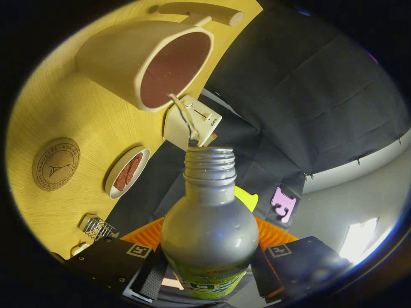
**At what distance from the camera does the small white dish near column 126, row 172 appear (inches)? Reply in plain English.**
The distance from the camera to the small white dish near column 126, row 172 comes out to 13 in.

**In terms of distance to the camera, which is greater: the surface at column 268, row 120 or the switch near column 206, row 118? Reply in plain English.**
Between the surface at column 268, row 120 and the switch near column 206, row 118, the greater distance from the camera belongs to the surface at column 268, row 120.

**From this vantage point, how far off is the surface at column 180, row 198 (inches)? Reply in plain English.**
The estimated depth of the surface at column 180, row 198 from the camera is 26 in.

